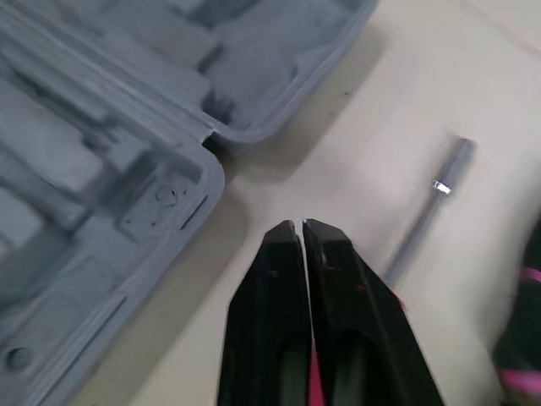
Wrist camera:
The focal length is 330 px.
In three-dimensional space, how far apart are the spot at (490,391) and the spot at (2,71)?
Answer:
Around 22.4 cm.
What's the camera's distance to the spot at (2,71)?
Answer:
Around 12.9 cm.
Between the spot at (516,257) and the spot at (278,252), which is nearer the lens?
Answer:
Pretty sure it's the spot at (278,252).
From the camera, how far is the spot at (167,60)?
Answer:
Somewhere near 14.7 cm.
